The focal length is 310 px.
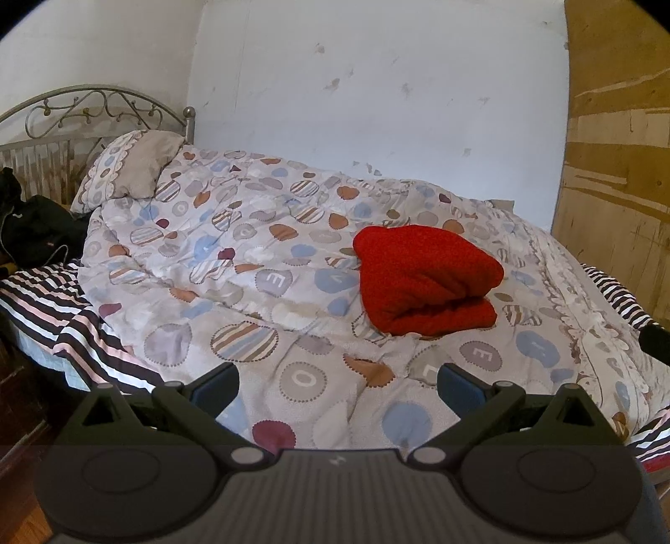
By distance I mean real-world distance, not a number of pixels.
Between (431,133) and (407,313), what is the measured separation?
146.4cm

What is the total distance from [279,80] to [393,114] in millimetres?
702

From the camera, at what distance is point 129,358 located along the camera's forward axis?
1.126 feet

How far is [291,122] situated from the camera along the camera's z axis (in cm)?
159.0

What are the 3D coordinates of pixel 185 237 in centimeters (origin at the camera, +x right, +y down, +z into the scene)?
(-34.7, -12.0, 63.9)

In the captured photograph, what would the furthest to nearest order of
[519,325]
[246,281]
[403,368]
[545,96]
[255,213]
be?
1. [545,96]
2. [255,213]
3. [246,281]
4. [519,325]
5. [403,368]

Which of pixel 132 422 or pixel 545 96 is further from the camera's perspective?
pixel 545 96

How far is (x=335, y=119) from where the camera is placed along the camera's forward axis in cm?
154.4

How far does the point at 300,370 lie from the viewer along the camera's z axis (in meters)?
0.315

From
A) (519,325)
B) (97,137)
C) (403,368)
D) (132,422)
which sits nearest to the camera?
(132,422)

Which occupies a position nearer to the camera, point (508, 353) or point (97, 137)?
point (508, 353)

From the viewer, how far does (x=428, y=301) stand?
37.4 centimetres

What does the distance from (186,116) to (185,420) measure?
6.955ft

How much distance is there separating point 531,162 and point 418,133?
2.218 ft

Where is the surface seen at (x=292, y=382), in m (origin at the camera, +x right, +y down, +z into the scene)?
(-0.046, 0.093, 0.303)

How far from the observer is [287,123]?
5.236 feet

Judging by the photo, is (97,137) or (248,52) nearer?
(97,137)

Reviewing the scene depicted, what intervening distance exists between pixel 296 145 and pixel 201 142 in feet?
2.219

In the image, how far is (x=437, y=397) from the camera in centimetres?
30.3

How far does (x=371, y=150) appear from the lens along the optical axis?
1580 mm

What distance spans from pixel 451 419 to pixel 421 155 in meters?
1.564

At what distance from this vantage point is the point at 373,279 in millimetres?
390

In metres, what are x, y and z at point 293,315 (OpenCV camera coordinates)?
(-0.058, 0.033, 0.405)
